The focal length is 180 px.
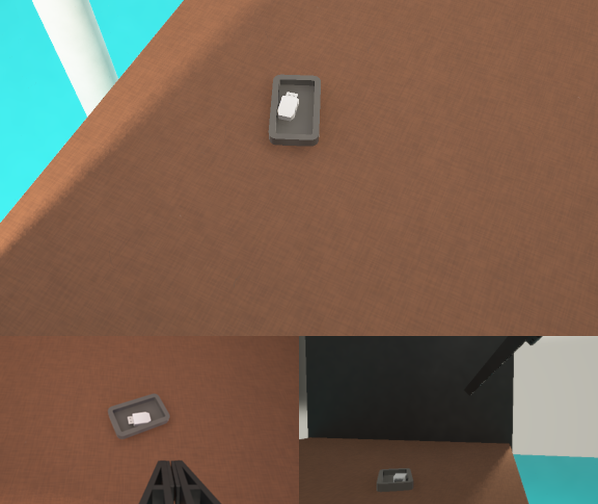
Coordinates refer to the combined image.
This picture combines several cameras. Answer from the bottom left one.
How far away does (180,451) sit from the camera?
0.978 feet

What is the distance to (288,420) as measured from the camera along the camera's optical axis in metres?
0.356

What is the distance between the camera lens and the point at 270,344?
0.469 m

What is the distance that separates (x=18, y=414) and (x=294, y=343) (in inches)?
26.14

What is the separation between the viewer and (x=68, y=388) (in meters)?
0.329

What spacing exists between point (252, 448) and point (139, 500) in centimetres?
21.5

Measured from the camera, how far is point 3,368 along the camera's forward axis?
334 mm

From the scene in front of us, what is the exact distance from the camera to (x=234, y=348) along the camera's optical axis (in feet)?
1.453

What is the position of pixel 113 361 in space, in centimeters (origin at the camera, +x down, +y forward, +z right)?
(-12.4, 37.5, -7.7)

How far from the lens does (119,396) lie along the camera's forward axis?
335 mm

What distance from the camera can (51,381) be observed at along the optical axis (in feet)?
1.093

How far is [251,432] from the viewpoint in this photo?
0.332 metres

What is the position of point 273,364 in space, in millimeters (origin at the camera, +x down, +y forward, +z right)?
(-134, 432, 298)

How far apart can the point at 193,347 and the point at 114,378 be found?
0.209 metres

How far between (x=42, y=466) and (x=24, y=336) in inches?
11.51

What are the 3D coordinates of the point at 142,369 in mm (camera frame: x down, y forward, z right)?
(-107, 374, -15)

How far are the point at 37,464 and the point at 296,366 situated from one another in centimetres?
58.7

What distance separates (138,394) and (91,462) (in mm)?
149
